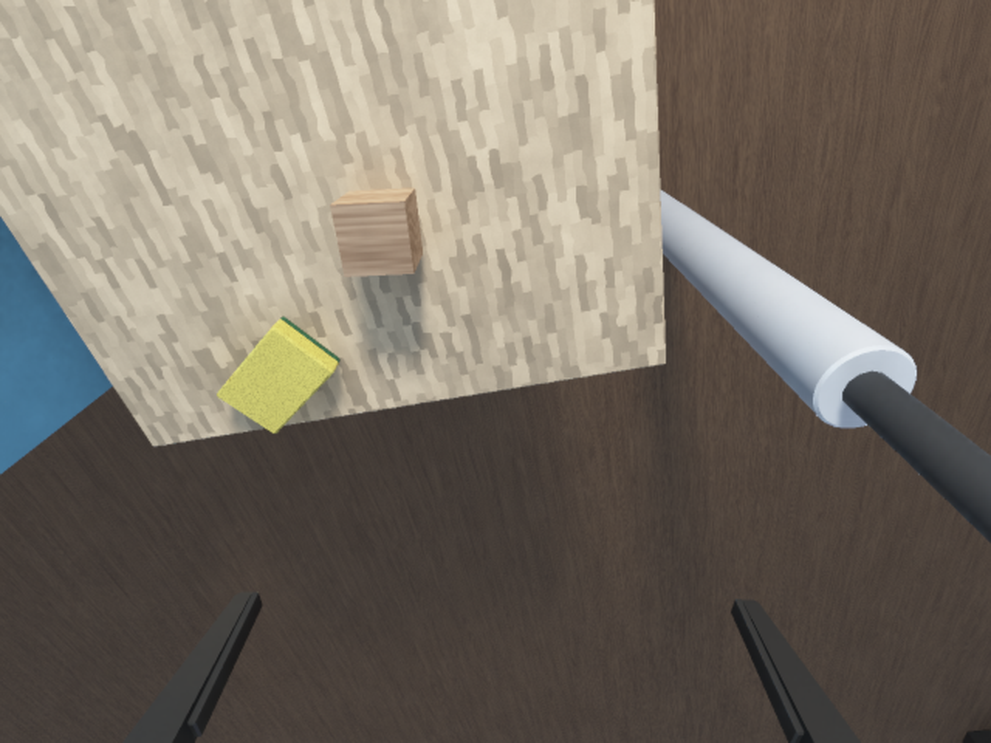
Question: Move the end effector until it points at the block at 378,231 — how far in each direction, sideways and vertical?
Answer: left by 88 mm, up by 6 mm

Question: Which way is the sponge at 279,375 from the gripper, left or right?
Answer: left

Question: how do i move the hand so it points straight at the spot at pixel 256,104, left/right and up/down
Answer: left by 180 mm, up by 86 mm

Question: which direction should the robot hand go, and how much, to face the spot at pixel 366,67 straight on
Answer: left by 96 mm, up by 109 mm

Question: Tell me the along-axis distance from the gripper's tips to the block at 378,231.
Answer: 299 mm

